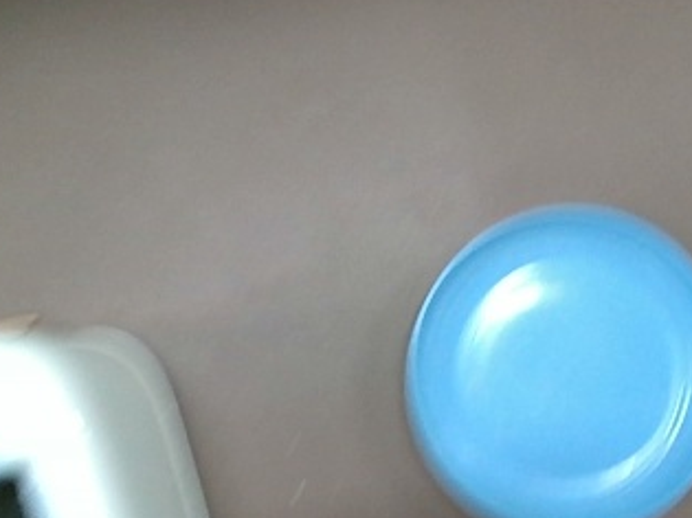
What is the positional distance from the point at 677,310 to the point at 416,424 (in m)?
0.18

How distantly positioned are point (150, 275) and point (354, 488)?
182 millimetres

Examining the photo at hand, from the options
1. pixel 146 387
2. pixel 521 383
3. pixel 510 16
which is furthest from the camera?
pixel 510 16

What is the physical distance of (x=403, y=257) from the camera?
535mm

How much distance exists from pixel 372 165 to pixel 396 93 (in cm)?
4.9

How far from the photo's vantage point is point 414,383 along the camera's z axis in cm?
50.4

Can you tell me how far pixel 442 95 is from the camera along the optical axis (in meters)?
0.55

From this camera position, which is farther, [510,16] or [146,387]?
[510,16]

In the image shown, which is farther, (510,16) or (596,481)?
(510,16)

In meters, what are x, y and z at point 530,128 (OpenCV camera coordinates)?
(0.118, -0.083, 0.546)

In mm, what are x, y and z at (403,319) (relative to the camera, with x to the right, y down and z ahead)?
(36, 38, 531)

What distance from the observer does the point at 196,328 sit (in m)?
0.53

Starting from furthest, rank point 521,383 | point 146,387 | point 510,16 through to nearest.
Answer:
point 510,16, point 521,383, point 146,387

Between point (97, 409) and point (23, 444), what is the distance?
3.4 cm

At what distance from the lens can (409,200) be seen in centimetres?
54.0

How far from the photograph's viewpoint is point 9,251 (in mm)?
535

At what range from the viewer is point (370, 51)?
0.55 metres

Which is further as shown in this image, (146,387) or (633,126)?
(633,126)

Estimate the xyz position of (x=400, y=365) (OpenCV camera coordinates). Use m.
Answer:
(0.035, 0.067, 0.527)

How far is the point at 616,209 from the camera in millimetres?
540

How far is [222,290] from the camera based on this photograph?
0.53 meters

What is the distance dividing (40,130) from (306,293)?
7.56 inches

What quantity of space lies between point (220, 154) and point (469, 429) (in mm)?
229
